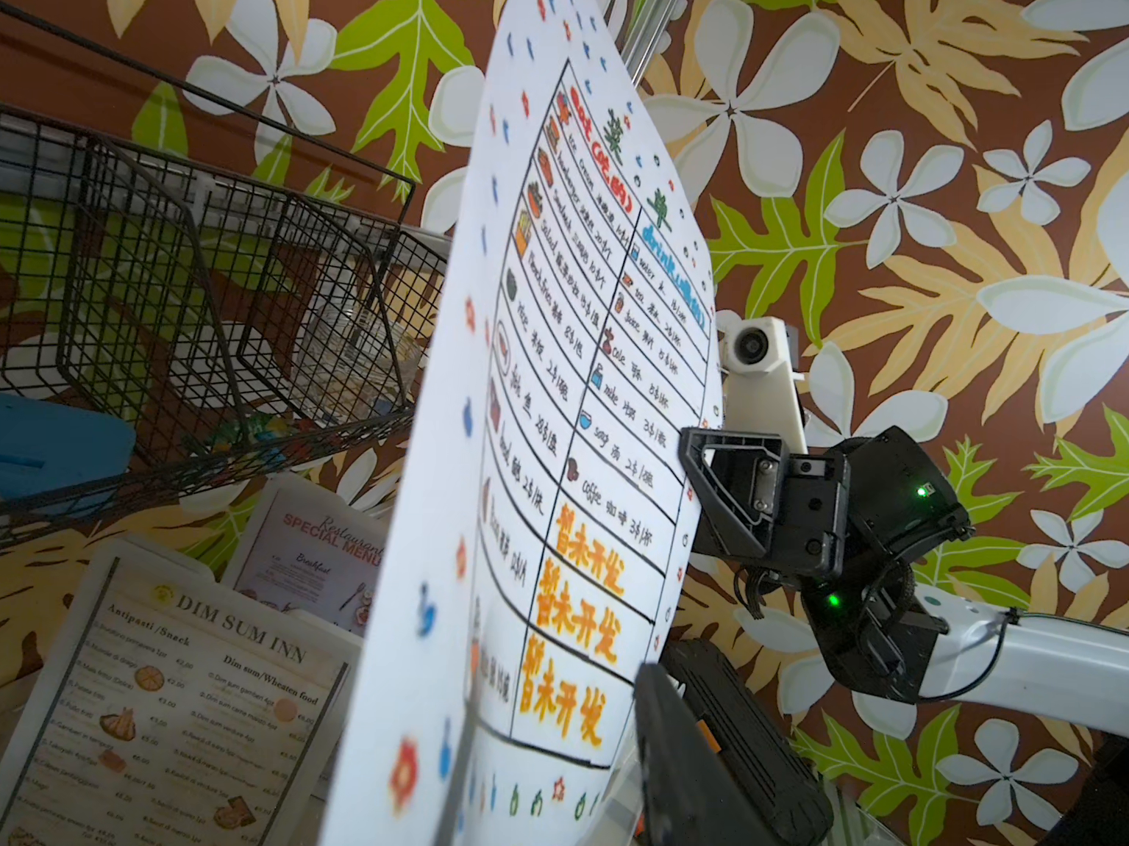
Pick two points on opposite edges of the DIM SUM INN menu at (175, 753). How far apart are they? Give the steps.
Physical size ≈ 16.5 cm
Edge pixels: (33, 691), (301, 808)
Apparent size = sqrt((301 - 33)^2 + (808 - 691)^2) = 292 px
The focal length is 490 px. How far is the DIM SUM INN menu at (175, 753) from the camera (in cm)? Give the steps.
Depth = focal length * physical size / apparent size = 490 * 16.5 / 292 = 27.7 cm
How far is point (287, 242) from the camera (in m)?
0.359
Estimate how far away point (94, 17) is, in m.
0.237
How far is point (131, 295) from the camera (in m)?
0.313
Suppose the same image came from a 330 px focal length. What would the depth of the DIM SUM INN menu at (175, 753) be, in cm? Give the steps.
Depth = focal length * physical size / apparent size = 330 * 16.5 / 292 = 18.6 cm
